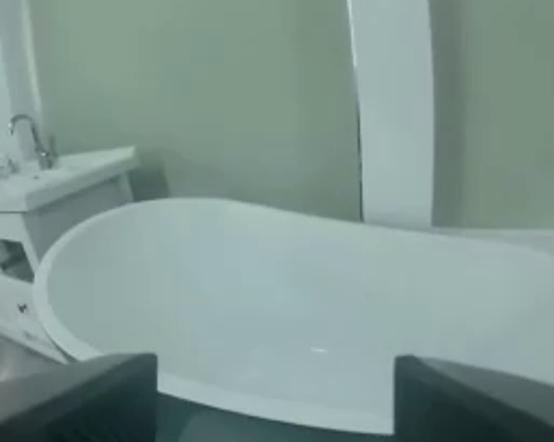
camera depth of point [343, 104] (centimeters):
98.9
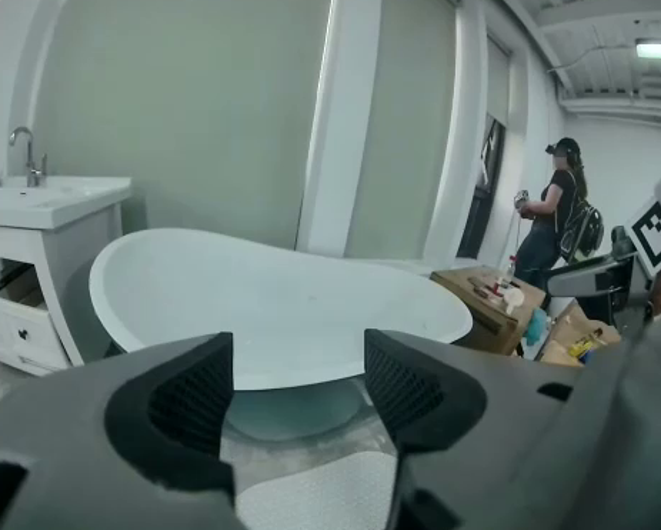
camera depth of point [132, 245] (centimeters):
46.6
